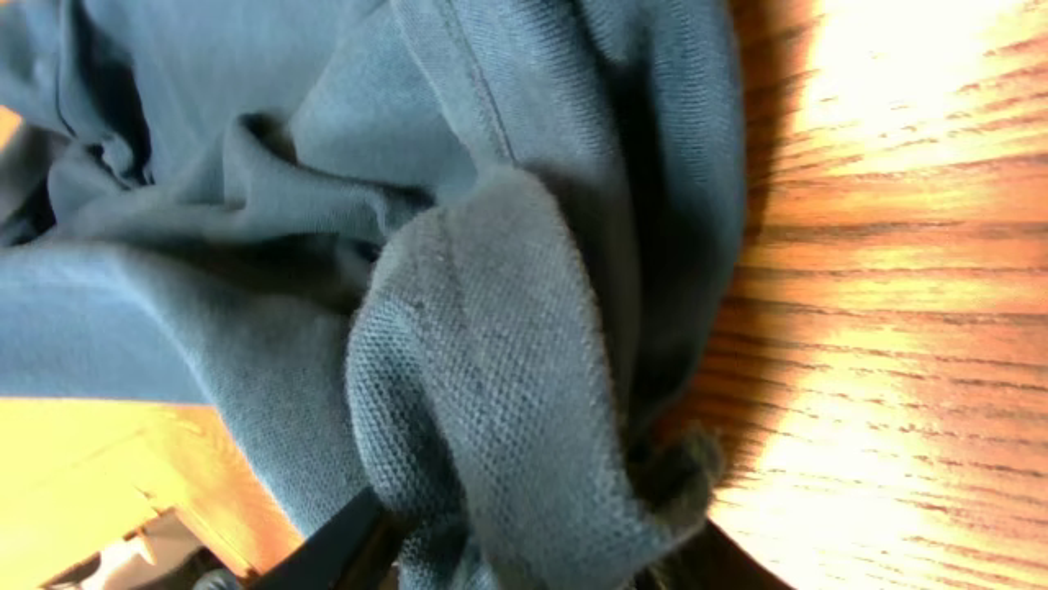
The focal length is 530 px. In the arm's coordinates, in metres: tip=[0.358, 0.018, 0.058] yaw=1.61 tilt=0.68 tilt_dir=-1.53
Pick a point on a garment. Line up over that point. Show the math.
Garment: pixel (372, 210)
Going straight down, the gripper lands at: (518, 487)
Offset right in the image ≈ -0.091 m
Offset up in the image ≈ 0.026 m
Image right, in the arm's axes = (cos(yaw), sin(yaw)) = (cos(1.61), sin(1.61)) = (-0.039, 0.999)
Image up, in the arm's axes = (-sin(yaw), cos(yaw)) = (-0.999, -0.039)
Move = offset right × image right + offset up × image up = -0.091 × (-0.039, 0.999) + 0.026 × (-0.999, -0.039) = (-0.022, -0.092) m
Goal = tip + move = (0.358, 0.018) + (-0.022, -0.092) = (0.336, -0.074) m
Length of the move = √((-0.022)² + (-0.092)²) = 0.095 m
Lined up before the move (within 0.02 m)? 0.095 ≥ 0.02, so no
